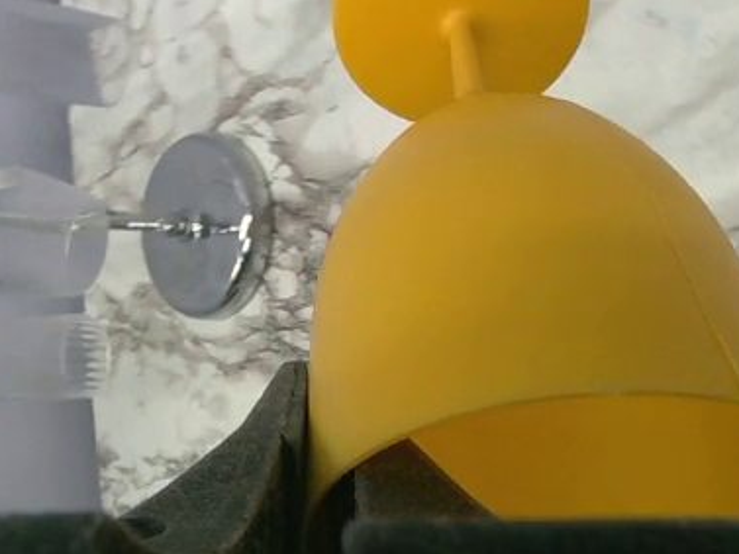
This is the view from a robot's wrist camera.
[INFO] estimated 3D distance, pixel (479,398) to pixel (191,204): 52.1 cm.
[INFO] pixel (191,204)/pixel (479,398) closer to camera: Pixel (479,398).
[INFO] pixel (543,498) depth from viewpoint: 15.5 cm.
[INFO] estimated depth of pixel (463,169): 12.8 cm.
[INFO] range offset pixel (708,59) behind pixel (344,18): 14.1 cm.
